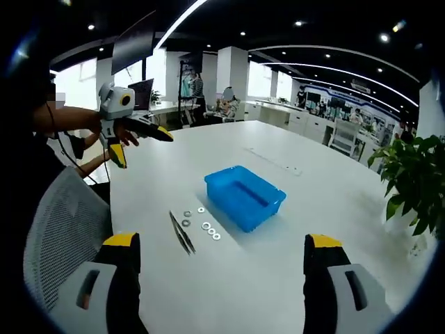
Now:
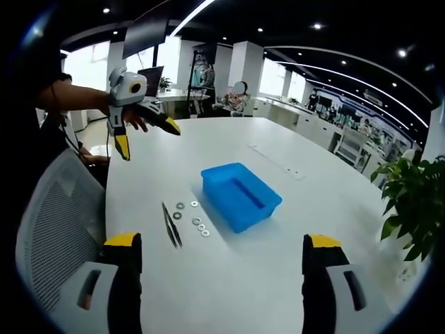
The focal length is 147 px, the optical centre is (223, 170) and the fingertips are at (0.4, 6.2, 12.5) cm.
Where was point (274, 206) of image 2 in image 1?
[279, 203]
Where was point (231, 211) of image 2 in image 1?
[238, 213]
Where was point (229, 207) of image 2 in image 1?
[237, 208]
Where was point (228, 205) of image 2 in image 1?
[235, 206]
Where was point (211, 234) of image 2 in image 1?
[222, 236]
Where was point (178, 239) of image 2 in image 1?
[190, 245]
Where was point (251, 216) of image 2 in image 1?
[257, 214]
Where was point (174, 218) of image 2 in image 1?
[183, 225]
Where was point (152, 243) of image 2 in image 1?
[164, 252]
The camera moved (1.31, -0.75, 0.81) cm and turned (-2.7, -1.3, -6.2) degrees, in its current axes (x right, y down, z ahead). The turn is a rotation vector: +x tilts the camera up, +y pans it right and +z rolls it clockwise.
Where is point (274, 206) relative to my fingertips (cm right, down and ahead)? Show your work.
Match in image 1: (279, 203)
Lens distortion: small
Without the rotation = (279, 203) rotated by (2.7, 1.3, 6.2) degrees = (279, 202)
Shift in x = 279 - 274 = 5 px, too small to triangulate
Estimated depth ≈ 28.4 cm
Right of the camera ≈ 10.5 cm
Down from the camera ≈ 7.5 cm
Offset = (right, down, depth) - fingertips = (10.5, 7.5, 28.4) - (0.4, 6.2, 12.5) = (10.1, 1.3, 15.9) cm
Would closing now pinch that exact spot? no
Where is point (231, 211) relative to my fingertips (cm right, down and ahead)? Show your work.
Match in image 1: (238, 213)
Lens distortion: small
Without the rotation = (238, 213) rotated by (2.7, 1.3, 6.2) degrees = (237, 207)
Shift in x = 237 - 231 = 6 px, too small to triangulate
Estimated depth ≈ 27.0 cm
Right of the camera ≈ 1.5 cm
Down from the camera ≈ 7.9 cm
Offset = (right, down, depth) - fingertips = (1.5, 7.9, 27.0) - (0.4, 6.2, 12.5) = (1.1, 1.7, 14.5) cm
Would closing now pinch that exact spot? no
